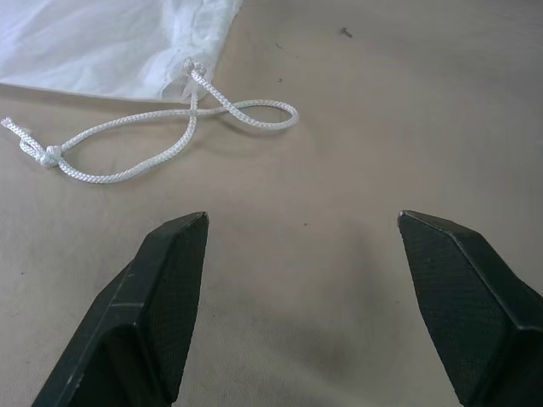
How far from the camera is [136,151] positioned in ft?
0.463

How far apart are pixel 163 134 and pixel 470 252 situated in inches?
4.80

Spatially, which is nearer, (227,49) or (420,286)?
(420,286)

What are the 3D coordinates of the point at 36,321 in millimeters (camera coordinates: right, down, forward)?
(-76, 39, 109)

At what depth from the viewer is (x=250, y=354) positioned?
0.360 ft

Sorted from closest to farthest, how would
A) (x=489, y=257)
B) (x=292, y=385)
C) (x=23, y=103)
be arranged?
(x=489, y=257) → (x=292, y=385) → (x=23, y=103)

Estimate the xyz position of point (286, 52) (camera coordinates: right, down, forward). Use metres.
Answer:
(0.007, -0.080, 0.179)

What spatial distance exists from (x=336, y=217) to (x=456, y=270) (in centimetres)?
6.5

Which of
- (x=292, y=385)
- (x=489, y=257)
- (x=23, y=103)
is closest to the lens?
(x=489, y=257)

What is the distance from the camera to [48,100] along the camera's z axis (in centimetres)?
15.0

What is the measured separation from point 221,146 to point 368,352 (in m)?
0.099

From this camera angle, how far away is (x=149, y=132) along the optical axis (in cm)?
14.6

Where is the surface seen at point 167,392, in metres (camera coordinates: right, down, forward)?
(-0.021, 0.038, 0.067)

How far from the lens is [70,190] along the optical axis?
134 millimetres

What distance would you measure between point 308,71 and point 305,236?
9.2cm

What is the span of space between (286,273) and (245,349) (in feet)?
0.096

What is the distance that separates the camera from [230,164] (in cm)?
14.6

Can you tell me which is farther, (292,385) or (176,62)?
(176,62)

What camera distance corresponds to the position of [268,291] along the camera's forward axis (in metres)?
0.120

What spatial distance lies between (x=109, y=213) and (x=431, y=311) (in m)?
0.114

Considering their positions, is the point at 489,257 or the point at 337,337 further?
the point at 337,337

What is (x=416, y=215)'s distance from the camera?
100mm

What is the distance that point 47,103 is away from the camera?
0.488 feet
